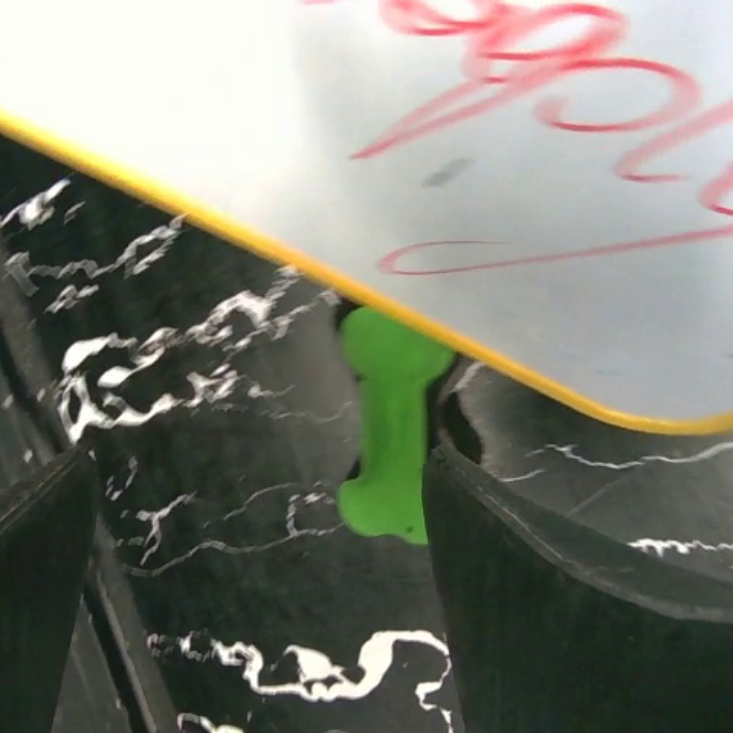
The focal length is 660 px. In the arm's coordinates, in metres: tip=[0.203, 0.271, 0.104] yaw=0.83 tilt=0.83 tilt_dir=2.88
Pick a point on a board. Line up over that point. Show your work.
Board: pixel (597, 182)
Going straight down, the gripper lands at: (358, 387)
Offset right in the picture ≈ 0.070 m
Offset up in the picture ≈ 0.056 m
Picture right, in the arm's axes = (cos(yaw), sin(yaw)) = (cos(0.83), sin(0.83)) = (0.675, 0.738)
Picture up, in the arm's axes = (-sin(yaw), cos(yaw)) = (-0.738, 0.675)
Move = offset right * picture right + offset up * picture up = 0.070 * (0.675, 0.738) + 0.056 * (-0.738, 0.675) = (0.006, 0.089) m
Target = tip + move = (0.203, 0.271) + (0.006, 0.089) = (0.209, 0.360) m
Length of the move = sqrt(0.006^2 + 0.089^2) = 0.089 m
Lined up before moving (within 0.02 m)? 0.089 >= 0.02, so no
